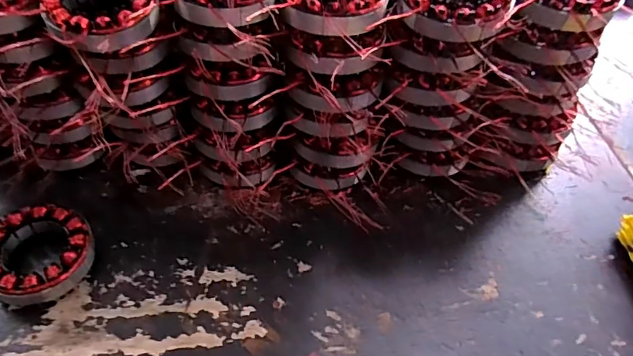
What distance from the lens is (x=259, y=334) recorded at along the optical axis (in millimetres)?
376

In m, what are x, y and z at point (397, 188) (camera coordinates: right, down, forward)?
(0.081, 0.011, 0.488)

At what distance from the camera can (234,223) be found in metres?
0.444

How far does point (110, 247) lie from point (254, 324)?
0.492 feet

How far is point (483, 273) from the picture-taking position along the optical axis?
434 mm

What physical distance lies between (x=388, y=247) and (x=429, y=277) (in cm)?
4.3

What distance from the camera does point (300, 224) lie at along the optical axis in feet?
1.482

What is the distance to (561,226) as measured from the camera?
47.2 centimetres

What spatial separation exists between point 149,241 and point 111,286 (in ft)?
0.172

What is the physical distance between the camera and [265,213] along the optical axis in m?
0.456

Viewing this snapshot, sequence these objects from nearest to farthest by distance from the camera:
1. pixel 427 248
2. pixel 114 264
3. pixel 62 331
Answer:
pixel 62 331 < pixel 114 264 < pixel 427 248

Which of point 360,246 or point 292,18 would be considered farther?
point 360,246

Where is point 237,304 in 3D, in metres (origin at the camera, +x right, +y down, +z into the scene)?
(-0.067, 0.106, 0.391)

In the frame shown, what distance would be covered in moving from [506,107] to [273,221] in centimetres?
25.3

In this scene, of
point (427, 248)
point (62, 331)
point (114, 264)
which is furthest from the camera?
point (427, 248)

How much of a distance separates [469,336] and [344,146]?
19.1cm

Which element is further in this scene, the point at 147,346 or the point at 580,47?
the point at 580,47

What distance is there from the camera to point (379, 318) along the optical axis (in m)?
0.396

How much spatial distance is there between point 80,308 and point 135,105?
0.579 feet

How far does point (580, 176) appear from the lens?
0.508m

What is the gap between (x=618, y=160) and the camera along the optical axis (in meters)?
0.534

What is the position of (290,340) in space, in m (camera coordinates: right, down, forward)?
(-0.022, 0.129, 0.375)
